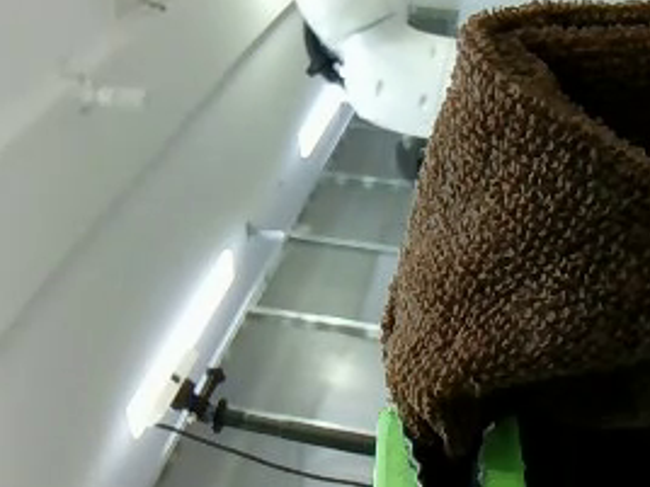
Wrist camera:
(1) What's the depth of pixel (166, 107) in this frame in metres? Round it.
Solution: 3.2 m
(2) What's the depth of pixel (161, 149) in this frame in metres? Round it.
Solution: 3.3 m
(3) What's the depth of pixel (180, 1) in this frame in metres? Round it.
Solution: 3.2 m
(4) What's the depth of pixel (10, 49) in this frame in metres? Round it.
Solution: 2.4 m
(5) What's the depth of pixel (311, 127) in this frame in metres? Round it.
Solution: 4.9 m
